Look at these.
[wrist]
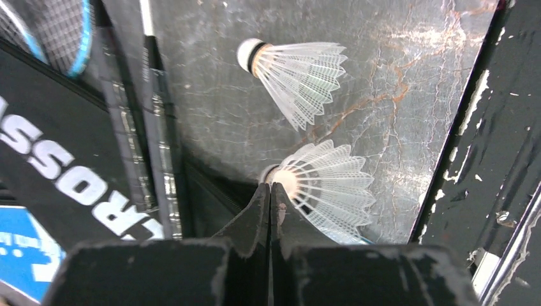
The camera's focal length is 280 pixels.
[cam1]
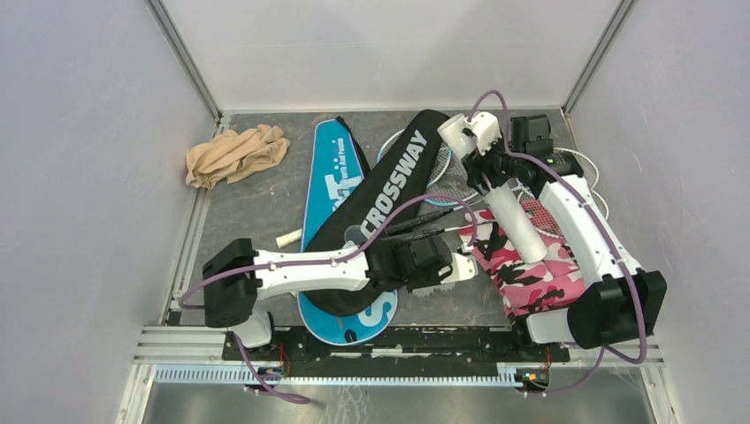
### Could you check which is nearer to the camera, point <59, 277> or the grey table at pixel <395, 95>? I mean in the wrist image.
It's point <59, 277>.

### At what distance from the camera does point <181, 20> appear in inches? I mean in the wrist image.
The camera is 9.6 inches from point <181, 20>.

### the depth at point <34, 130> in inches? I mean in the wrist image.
It's roughly 11.1 inches from the lens.

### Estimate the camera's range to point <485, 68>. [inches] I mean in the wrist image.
It's about 7.3 inches away.

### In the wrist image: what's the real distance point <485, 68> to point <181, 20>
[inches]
Roughly 9.5 inches in a straight line.

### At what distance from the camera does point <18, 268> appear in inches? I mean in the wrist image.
Depth: 14.8 inches.

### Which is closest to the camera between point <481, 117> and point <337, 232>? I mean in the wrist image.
I'd say point <481, 117>.

